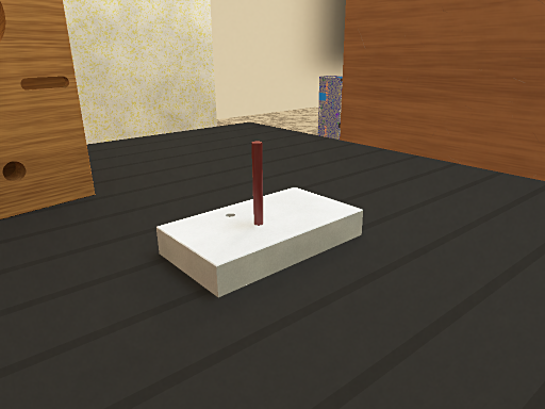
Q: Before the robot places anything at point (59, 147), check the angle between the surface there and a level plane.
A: 90 deg
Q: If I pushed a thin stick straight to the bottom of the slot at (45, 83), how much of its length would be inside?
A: 0.007 meters
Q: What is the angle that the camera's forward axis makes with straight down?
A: 70 deg
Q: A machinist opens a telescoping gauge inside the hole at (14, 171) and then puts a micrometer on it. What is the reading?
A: 0.015 meters
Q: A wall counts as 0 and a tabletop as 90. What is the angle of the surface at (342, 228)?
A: 0 deg
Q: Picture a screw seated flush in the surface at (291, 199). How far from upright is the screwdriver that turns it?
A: 0 deg
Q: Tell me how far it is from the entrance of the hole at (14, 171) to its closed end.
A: 0.021 meters
